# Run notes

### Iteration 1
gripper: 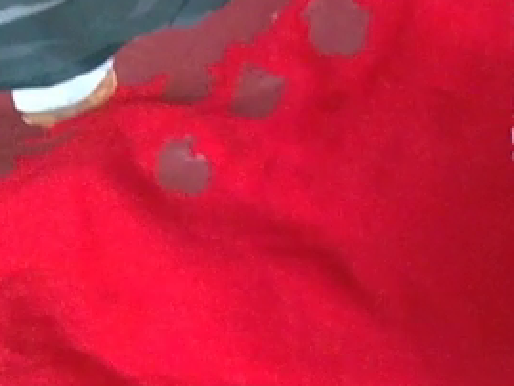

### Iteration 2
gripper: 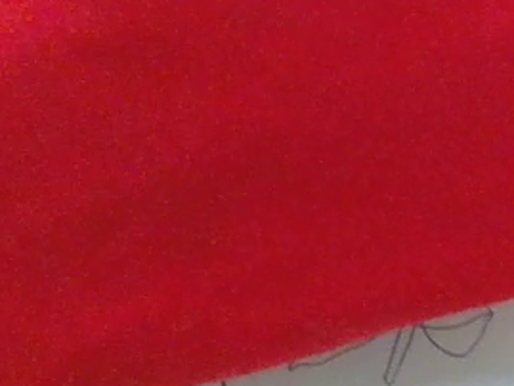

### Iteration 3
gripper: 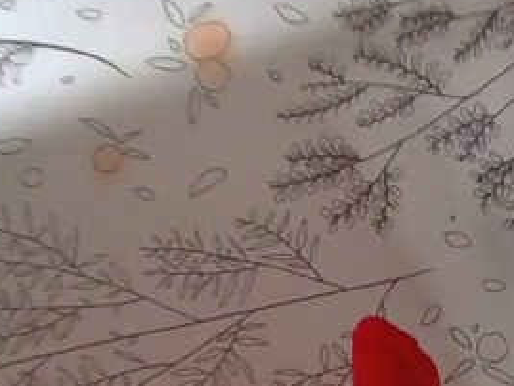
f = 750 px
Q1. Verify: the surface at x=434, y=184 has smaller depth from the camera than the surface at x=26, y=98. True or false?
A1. true

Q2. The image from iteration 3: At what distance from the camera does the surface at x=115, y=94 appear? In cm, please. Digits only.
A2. 21.7

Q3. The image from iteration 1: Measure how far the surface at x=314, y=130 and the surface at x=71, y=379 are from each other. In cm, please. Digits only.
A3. 9.1

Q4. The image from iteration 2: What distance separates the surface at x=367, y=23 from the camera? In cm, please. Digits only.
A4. 8.4

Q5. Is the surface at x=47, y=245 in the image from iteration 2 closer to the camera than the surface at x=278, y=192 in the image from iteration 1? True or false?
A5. true

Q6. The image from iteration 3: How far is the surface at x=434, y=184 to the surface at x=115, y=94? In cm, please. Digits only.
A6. 9.2

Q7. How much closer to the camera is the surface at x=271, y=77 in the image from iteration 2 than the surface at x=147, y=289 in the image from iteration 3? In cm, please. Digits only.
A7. 12.4

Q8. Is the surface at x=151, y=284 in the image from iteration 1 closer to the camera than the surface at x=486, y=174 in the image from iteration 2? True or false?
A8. false

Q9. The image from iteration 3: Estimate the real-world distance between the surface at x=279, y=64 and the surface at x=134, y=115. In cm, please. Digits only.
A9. 4.3

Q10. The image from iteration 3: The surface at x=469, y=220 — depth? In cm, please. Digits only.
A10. 19.0

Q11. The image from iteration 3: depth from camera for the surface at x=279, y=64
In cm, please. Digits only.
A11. 20.6

